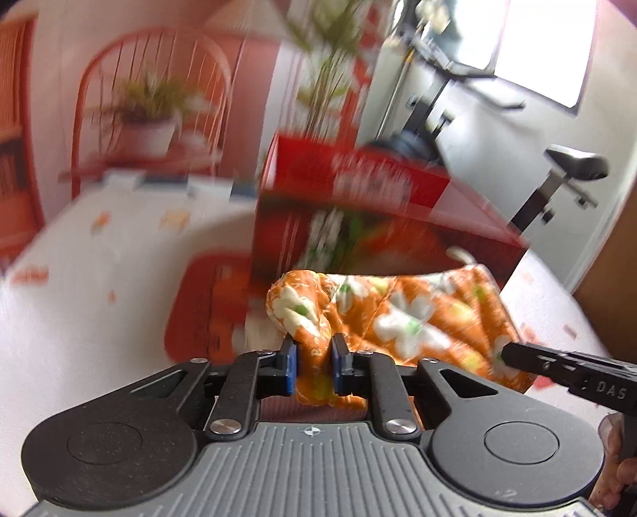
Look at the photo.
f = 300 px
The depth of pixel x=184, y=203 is 442 mm.
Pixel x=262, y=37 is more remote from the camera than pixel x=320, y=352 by 476 mm.
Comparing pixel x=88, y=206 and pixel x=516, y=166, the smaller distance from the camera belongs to pixel x=88, y=206.
